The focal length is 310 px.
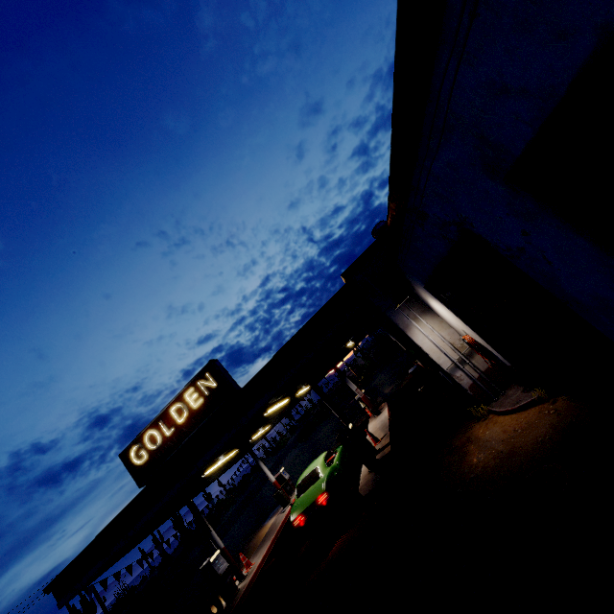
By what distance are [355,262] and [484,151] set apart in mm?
6263

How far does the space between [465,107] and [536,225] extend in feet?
3.60

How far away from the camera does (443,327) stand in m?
7.88

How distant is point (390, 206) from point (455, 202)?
126 cm

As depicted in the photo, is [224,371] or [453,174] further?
[224,371]

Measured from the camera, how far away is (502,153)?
7.04ft

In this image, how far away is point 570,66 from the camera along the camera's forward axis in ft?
4.69

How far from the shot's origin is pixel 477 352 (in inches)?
283

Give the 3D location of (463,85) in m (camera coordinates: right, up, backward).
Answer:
(1.00, 1.41, -1.95)

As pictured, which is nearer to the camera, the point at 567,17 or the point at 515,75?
the point at 567,17

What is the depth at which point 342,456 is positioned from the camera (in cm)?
1295

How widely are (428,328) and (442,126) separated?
631 cm

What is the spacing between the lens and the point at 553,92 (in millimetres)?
1575

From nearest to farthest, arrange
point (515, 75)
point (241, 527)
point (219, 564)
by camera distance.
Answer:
point (515, 75), point (219, 564), point (241, 527)

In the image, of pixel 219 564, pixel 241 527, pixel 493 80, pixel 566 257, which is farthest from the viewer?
pixel 241 527

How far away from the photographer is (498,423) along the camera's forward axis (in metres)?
6.70

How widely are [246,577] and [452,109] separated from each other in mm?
15906

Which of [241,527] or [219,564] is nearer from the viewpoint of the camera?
[219,564]

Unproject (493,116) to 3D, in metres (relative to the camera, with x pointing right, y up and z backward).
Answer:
(1.19, 1.22, -1.96)

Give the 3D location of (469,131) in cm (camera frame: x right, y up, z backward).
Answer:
(117, 126, -221)

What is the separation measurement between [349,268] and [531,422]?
5252mm

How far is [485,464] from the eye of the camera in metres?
5.88

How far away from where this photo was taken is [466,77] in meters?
1.89
